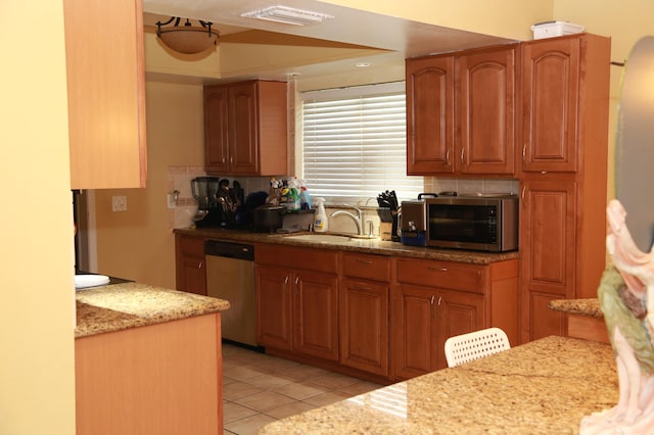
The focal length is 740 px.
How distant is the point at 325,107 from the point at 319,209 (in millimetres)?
847

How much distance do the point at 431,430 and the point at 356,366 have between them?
3368mm

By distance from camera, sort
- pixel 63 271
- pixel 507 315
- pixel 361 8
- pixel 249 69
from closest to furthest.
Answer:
pixel 63 271
pixel 361 8
pixel 507 315
pixel 249 69

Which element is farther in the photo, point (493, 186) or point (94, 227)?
point (94, 227)

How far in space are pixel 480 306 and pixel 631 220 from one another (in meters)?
2.92

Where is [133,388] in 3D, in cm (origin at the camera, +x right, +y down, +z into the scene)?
(-73, 65, 281)

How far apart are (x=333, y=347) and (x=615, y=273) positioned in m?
3.77

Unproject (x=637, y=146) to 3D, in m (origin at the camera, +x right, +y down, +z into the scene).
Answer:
(0.62, -0.14, 1.48)

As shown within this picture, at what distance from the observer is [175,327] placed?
294 centimetres

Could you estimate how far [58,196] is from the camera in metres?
2.50

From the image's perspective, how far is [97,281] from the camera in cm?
359

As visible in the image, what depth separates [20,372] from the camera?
245cm

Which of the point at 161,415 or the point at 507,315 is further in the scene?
the point at 507,315

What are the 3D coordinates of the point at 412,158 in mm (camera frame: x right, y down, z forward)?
(569, -392, 4965)

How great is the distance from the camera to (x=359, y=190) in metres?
5.84

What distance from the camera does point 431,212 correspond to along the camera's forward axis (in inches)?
188

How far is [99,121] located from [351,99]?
3.39 meters

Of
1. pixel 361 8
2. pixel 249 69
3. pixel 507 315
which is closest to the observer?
pixel 361 8

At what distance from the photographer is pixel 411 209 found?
4.88 metres

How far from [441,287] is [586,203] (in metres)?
0.96

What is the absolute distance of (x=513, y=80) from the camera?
4.38 meters

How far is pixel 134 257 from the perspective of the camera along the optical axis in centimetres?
618

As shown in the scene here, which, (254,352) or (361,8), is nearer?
(361,8)
